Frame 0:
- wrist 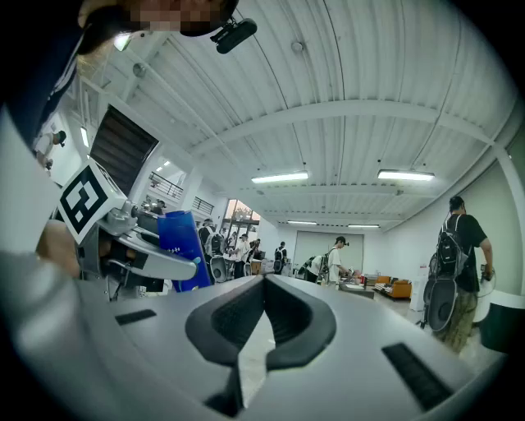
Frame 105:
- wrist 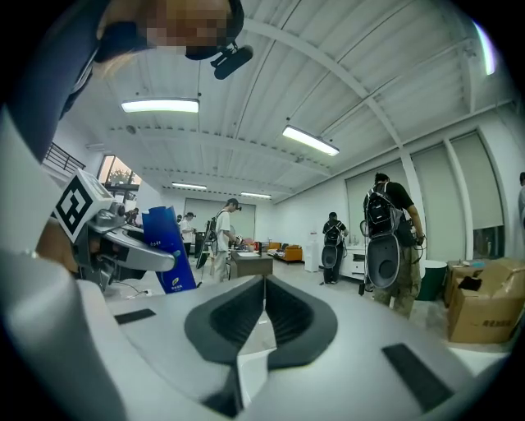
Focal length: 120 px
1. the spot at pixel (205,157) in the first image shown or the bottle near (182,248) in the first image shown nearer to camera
It looks like the bottle near (182,248) in the first image shown is nearer.
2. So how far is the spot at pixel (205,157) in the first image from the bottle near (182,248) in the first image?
About 2.14 m.
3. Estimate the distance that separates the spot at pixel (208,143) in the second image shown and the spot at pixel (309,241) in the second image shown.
Roughly 3.70 m.
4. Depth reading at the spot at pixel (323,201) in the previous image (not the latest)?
It's about 3.74 m away.
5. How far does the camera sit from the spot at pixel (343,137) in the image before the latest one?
1.59 m or so.
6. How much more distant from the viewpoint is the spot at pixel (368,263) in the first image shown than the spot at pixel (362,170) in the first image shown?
By about 2.01 m.
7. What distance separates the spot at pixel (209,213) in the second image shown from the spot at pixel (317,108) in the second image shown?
The distance is about 5.07 m.
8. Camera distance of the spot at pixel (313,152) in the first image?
Roughly 2.07 m.
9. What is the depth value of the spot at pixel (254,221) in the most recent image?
5.38 m, roughly.
